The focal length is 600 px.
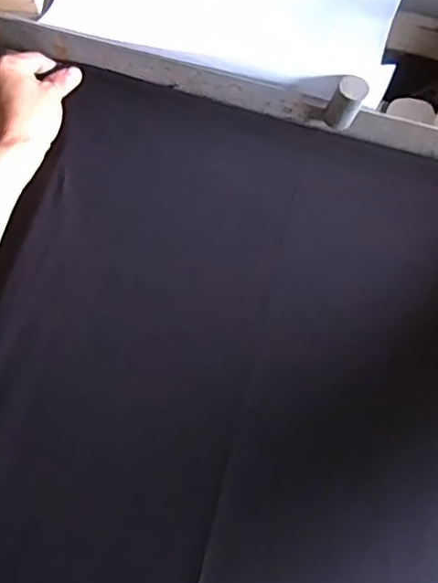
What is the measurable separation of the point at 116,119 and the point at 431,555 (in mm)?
419

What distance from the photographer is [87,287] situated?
1.587ft

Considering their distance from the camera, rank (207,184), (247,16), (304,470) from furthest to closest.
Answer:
(247,16) > (207,184) > (304,470)

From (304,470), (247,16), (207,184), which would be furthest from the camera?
(247,16)

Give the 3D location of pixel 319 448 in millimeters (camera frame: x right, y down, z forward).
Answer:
(72, 112, 467)

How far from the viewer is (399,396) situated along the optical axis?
47.5 centimetres

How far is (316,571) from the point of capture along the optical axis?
446mm

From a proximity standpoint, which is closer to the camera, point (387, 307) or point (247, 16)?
point (387, 307)

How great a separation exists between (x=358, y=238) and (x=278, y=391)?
14.3 cm

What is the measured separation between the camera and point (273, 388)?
47.1 cm

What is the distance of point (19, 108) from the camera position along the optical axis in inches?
18.34

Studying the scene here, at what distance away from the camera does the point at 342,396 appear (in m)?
0.475

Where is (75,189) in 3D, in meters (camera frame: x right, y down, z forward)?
(-0.124, -0.089, 0.497)

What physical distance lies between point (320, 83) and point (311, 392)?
0.837 feet

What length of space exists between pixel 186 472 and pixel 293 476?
0.256 ft

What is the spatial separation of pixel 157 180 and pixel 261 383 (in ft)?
0.625

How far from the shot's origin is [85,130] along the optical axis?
52.0 cm

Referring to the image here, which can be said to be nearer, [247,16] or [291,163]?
[291,163]

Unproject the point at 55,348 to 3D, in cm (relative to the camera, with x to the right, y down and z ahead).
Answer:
(-13.0, 4.4, 47.1)

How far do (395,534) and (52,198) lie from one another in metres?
0.361

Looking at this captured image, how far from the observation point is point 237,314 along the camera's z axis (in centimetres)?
48.3

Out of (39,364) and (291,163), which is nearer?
(39,364)

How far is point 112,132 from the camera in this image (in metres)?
0.524
